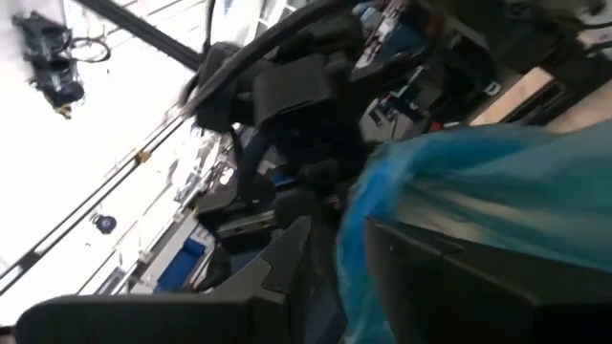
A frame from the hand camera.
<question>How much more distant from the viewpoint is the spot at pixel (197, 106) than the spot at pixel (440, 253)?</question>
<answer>0.150 metres</answer>
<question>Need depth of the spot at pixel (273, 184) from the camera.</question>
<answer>0.204 metres</answer>
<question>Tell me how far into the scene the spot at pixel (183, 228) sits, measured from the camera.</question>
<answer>3.351 metres</answer>
